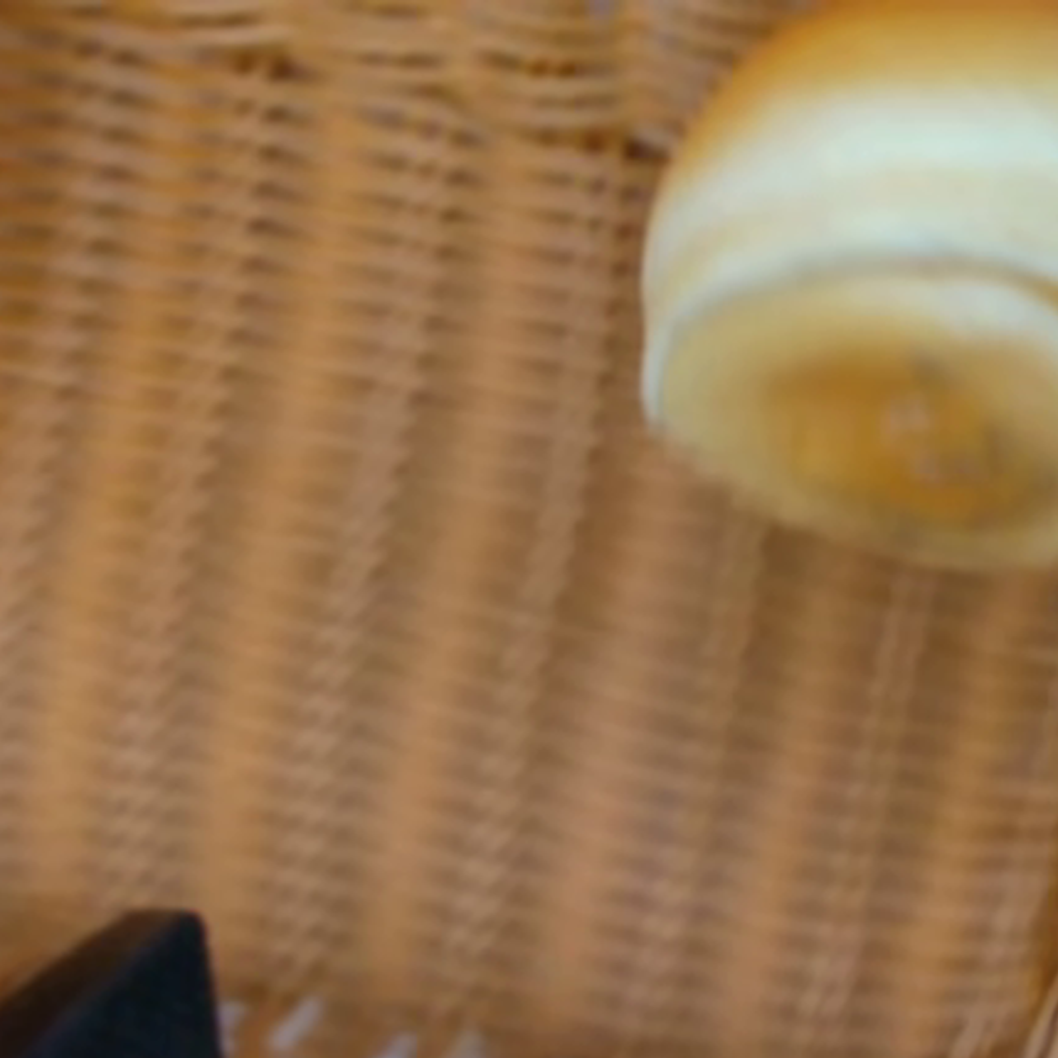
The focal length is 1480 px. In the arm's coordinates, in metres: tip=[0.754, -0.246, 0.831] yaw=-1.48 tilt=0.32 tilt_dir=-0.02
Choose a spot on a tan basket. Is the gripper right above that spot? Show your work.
Tan basket: at (625, 832)
Spot straight below the gripper: (733, 753)
Error right in the picture ≈ -0.016 m
Error up in the picture ≈ -0.012 m
Picture right, in the arm's axes = (cos(yaw), sin(yaw)) = (cos(-1.48), sin(-1.48)) = (0.091, -0.996)
Picture up, in the arm's axes = (-sin(yaw), cos(yaw)) = (0.996, 0.091)
Move = error right × picture right + error up × picture up = -0.016 × (0.091, -0.996) + (-0.012) × (0.996, 0.091) = (-0.013, 0.015) m
Goal = tip + move = (0.754, -0.246) + (-0.013, 0.015) = (0.741, -0.231) m
Length of the move = √((-0.013)² + 0.015²) = 0.01985 m
Lined up (within 0.02 m)? 0.01985 < 0.02, so yes
